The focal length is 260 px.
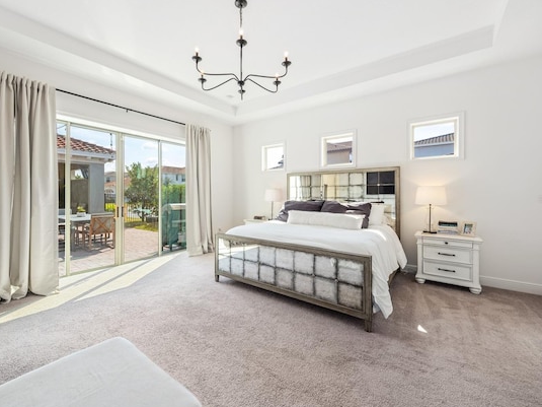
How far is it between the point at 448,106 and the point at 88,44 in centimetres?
486

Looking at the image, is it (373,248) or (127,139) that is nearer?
(373,248)

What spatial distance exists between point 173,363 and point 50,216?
2.61 metres

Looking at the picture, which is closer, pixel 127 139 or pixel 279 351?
pixel 279 351

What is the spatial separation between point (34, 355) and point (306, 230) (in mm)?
2810

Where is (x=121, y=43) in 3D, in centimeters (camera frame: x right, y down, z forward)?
(-183, -195, 300)

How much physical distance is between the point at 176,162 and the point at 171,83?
1.59 meters

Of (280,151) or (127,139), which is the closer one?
(127,139)

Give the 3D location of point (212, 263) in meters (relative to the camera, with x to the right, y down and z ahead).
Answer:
(-1.05, 1.04, 4.51)

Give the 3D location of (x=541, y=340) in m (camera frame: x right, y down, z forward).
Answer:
(2.24, 1.14, 2.40)

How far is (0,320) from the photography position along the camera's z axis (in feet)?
7.73

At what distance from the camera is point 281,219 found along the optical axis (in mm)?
4527

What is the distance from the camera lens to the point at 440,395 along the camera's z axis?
5.64 ft

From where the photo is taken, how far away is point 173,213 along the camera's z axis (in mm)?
5144

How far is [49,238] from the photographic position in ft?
10.1

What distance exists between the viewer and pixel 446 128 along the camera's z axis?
160 inches

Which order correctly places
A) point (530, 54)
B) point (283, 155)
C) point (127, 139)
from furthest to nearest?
point (283, 155)
point (127, 139)
point (530, 54)

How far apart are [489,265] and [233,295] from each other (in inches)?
134

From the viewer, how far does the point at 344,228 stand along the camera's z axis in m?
3.60

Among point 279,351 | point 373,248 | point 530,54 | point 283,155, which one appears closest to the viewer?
point 279,351

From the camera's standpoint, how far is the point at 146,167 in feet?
15.2

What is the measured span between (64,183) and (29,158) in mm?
746

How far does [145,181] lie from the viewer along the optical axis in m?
4.63
